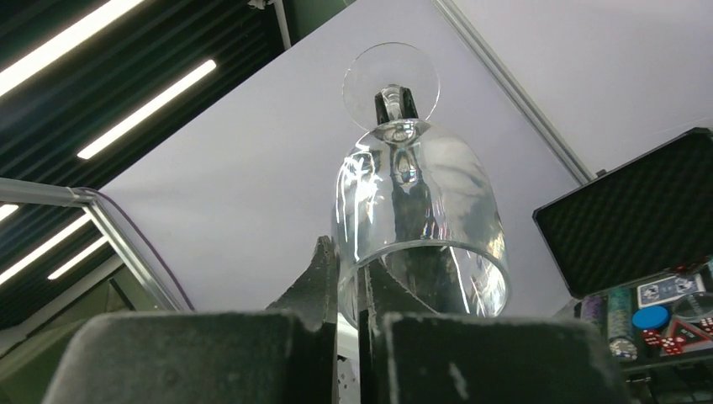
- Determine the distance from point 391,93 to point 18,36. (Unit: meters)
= 2.09
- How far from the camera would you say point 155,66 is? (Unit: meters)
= 2.26
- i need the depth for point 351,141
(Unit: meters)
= 0.93
